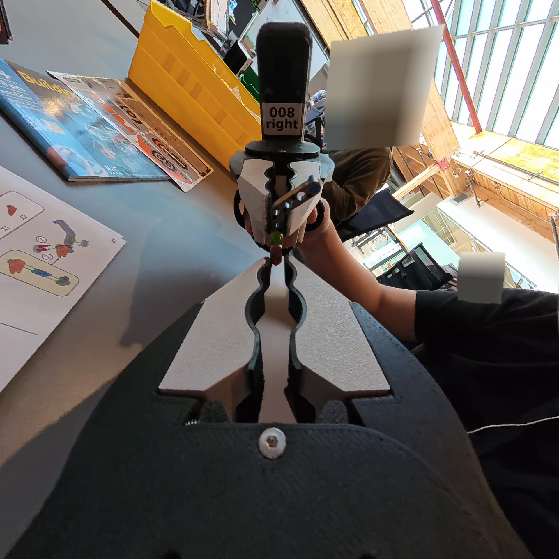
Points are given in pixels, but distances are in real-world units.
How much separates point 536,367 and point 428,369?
11.6cm

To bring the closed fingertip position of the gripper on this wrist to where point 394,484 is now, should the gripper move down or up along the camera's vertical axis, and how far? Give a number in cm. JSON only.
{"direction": "down", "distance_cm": 5.3}

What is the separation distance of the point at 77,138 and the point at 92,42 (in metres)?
0.262

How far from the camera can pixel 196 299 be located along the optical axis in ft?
0.722

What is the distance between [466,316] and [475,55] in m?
7.547

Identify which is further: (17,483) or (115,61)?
(115,61)

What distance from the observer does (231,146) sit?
1.399ft

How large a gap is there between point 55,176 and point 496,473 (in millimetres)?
510

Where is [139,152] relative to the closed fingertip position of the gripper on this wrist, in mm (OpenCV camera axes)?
(-164, -135, 123)

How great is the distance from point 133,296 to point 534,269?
20.135 ft

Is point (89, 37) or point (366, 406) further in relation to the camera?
point (89, 37)

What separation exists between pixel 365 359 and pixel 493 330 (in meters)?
0.390

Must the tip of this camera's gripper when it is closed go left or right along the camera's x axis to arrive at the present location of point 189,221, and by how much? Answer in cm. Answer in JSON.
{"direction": "left", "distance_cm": 10.6}

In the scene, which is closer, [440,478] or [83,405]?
[440,478]

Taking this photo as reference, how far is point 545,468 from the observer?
241 mm

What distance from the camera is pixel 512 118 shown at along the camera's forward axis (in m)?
4.819

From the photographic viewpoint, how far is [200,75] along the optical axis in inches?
14.02

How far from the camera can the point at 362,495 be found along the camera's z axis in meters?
0.043

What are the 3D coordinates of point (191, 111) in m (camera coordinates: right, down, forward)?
(-0.146, -0.279, 0.390)

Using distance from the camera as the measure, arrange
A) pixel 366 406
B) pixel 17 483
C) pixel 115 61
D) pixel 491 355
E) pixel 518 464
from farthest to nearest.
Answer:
pixel 115 61 > pixel 491 355 > pixel 518 464 > pixel 17 483 > pixel 366 406

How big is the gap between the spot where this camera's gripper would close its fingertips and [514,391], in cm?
35.8

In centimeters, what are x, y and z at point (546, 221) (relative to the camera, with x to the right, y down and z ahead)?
(496.9, -108.3, 437.2)

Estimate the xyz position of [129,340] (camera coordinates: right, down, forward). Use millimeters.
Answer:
(-100, 41, 156)

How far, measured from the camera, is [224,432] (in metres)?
0.052

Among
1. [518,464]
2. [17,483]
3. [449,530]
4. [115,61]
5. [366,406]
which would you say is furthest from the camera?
[115,61]

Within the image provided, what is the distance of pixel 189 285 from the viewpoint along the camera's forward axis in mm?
223

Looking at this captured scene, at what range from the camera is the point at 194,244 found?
262 mm
